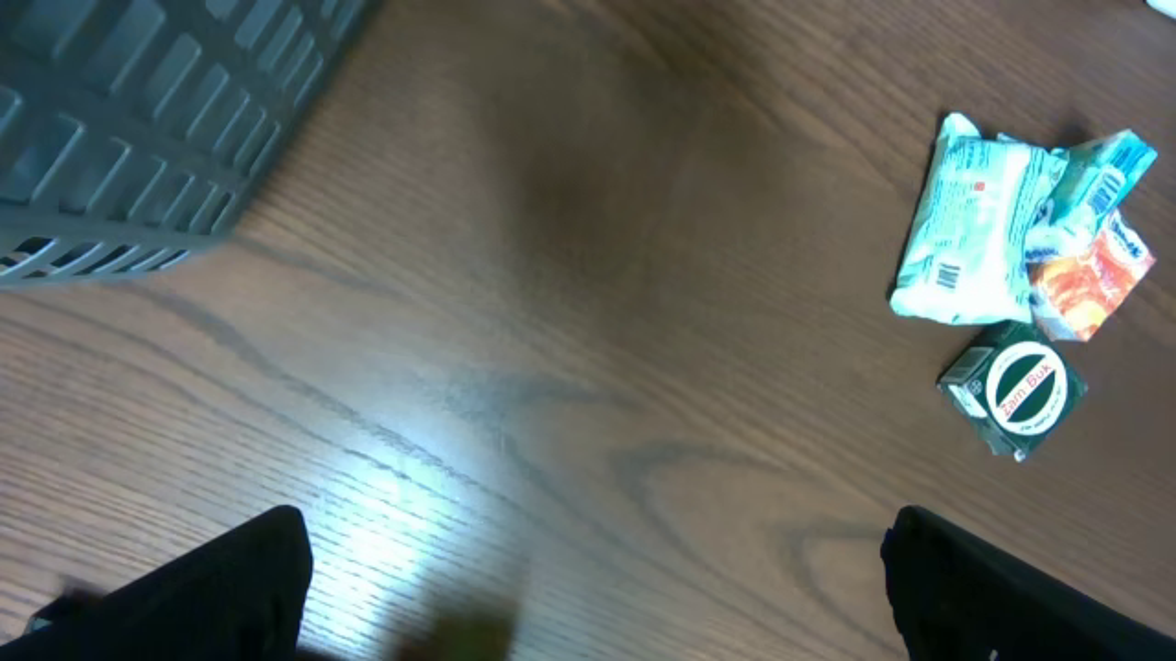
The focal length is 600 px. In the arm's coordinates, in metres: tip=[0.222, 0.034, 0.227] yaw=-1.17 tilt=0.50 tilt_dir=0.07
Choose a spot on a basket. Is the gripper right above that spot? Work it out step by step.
Basket: pixel (166, 127)
Going straight down, the gripper lands at: (515, 396)
Gap right in the image ≈ -0.124 m
Gap up in the image ≈ 0.102 m
Image right, in the arm's axes = (cos(yaw), sin(yaw)) = (cos(-1.17), sin(-1.17)) = (0.390, -0.921)
Image up, in the arm's axes = (-sin(yaw), cos(yaw)) = (0.921, 0.390)
Move = gap right × image right + gap up × image up = -0.124 × (0.390, -0.921) + 0.102 × (0.921, 0.390) = (0.046, 0.154) m
Goal = tip + move = (0.222, 0.034) + (0.046, 0.154) = (0.268, 0.188) m
Distance to move = √(0.046² + 0.154²) = 0.161 m
Lined up (within 0.02 m)? 0.161 ≥ 0.02, so no
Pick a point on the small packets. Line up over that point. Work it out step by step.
Small packets: pixel (1011, 239)
Going straight down, the gripper lands at: (515, 396)
Gap right in the image ≈ 0.277 m
Gap up in the image ≈ 0.092 m
Image right, in the arm's axes = (cos(yaw), sin(yaw)) = (cos(-1.17), sin(-1.17)) = (0.390, -0.921)
Image up, in the arm's axes = (-sin(yaw), cos(yaw)) = (0.921, 0.390)
Move = gap right × image right + gap up × image up = 0.277 × (0.390, -0.921) + 0.092 × (0.921, 0.390) = (0.193, -0.219) m
Goal = tip + move = (0.222, 0.034) + (0.193, -0.219) = (0.415, -0.185) m
Distance to move = √(0.193² + (-0.219)²) = 0.292 m
Lined up before the move (within 0.02 m)? 0.292 ≥ 0.02, so no
